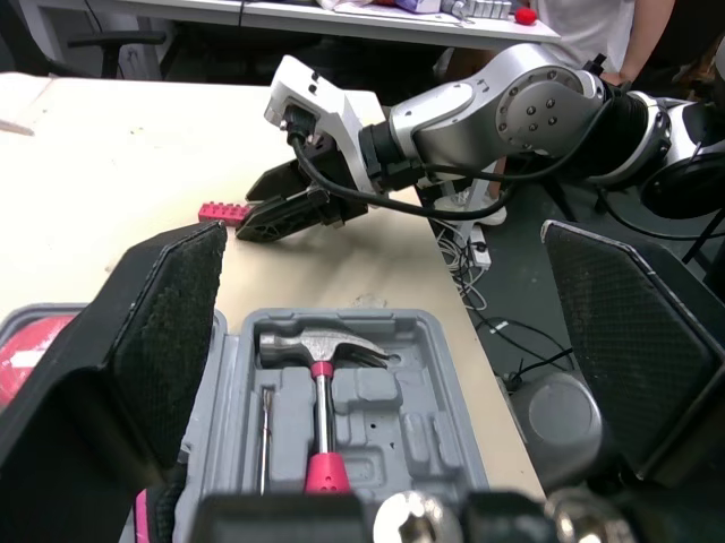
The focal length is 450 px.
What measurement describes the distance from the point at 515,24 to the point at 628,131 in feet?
2.99

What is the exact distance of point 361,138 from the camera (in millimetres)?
300

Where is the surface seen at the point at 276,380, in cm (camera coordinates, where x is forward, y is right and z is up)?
(23.2, -4.5, -5.8)

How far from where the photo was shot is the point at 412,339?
26.3 cm

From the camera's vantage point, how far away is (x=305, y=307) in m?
0.26

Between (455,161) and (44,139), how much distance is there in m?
0.40

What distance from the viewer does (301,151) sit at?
27.6cm

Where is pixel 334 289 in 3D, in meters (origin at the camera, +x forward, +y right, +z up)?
(0.300, -0.019, -0.013)

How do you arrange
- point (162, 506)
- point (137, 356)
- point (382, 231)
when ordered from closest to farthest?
point (137, 356) < point (162, 506) < point (382, 231)

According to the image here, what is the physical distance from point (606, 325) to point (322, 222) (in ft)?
0.85

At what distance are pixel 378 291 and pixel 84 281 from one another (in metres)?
0.19

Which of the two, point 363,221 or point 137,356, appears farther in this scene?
point 363,221

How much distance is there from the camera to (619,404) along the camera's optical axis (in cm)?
7.3

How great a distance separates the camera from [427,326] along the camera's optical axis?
264 mm

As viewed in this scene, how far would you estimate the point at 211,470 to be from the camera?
0.620 ft

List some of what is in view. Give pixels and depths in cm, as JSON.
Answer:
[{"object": "pink-handled hammer", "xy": [318, 358], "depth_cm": 24.2}]

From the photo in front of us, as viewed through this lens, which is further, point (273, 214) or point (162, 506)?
point (273, 214)

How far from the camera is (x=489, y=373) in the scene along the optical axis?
0.26m
